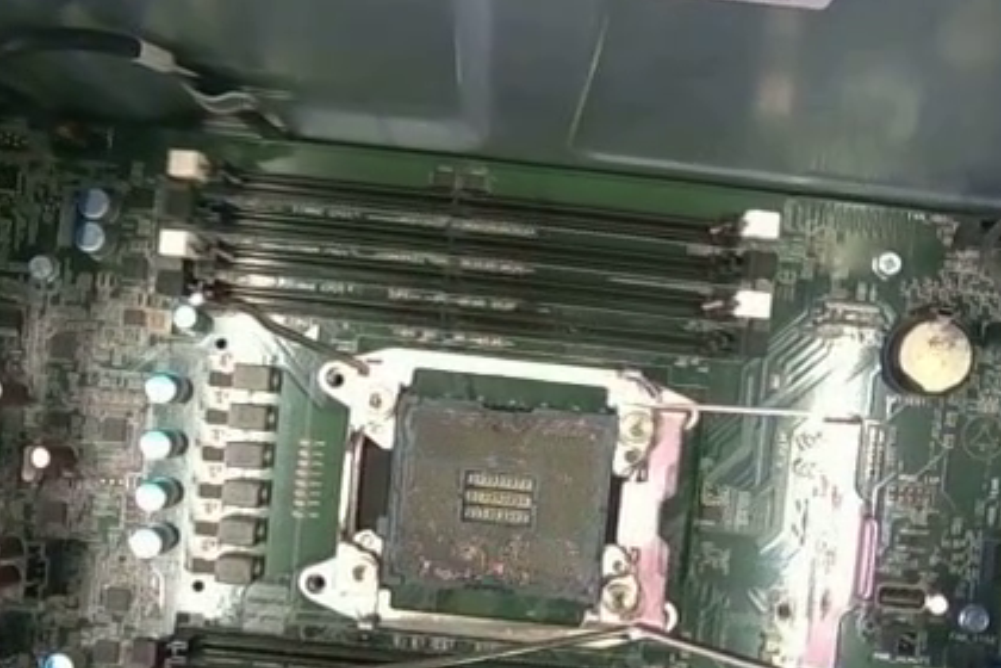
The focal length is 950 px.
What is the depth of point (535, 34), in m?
0.181
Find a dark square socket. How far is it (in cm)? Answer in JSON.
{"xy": [485, 499], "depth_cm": 25.8}
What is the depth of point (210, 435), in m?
0.260
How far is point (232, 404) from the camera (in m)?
0.253
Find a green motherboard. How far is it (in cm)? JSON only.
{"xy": [825, 421], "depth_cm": 26.2}
